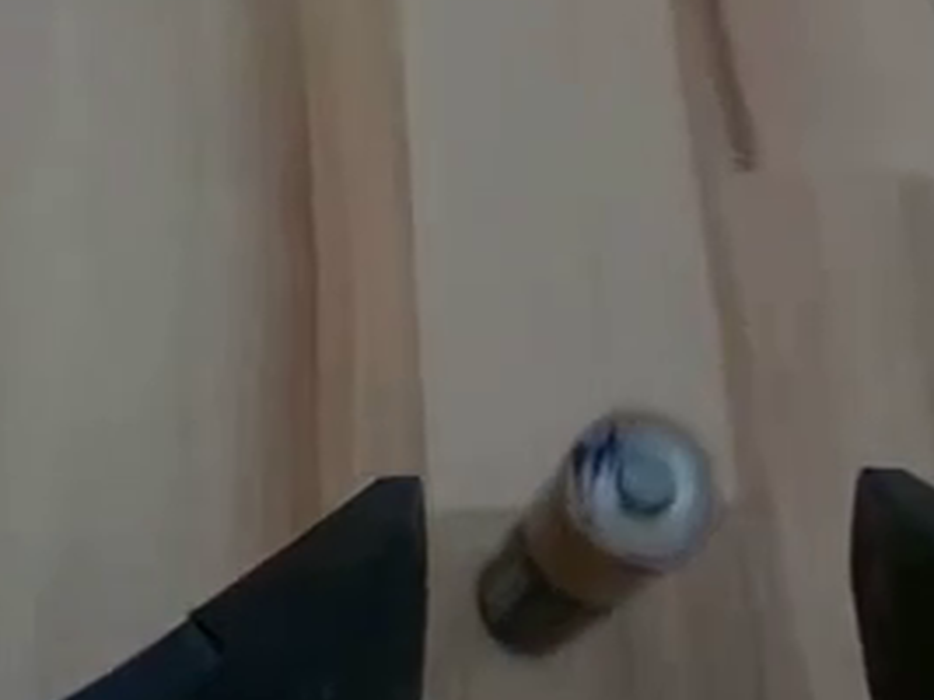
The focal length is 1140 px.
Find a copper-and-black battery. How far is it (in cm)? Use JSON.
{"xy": [613, 526], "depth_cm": 9.4}
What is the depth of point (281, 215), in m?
0.155
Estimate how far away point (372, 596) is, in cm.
8.2
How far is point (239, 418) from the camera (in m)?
0.142
